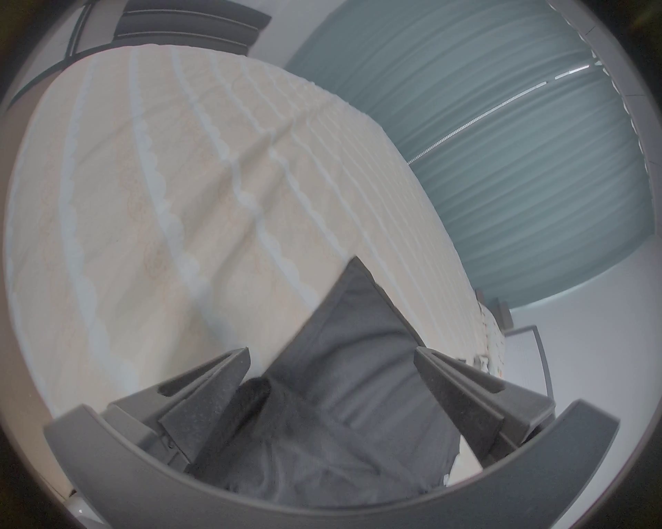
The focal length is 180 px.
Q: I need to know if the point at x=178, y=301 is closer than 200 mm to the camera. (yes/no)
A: yes
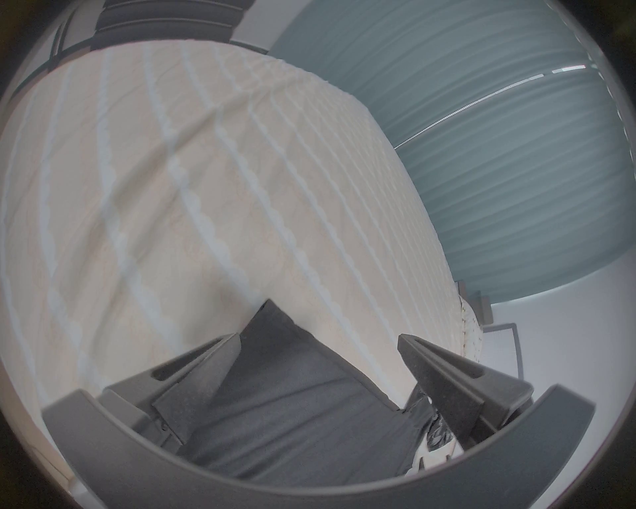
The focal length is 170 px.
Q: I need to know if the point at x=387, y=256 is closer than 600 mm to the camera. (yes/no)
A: yes
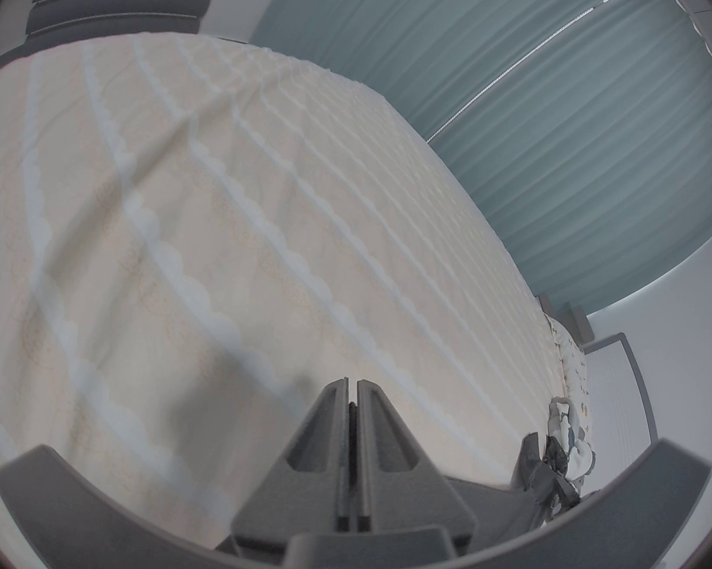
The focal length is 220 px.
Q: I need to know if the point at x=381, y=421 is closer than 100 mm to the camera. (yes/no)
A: yes
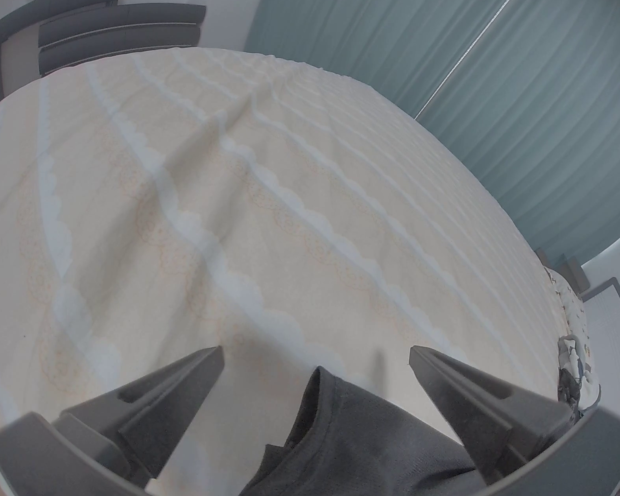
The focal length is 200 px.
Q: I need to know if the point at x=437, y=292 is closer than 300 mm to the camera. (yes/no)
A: yes
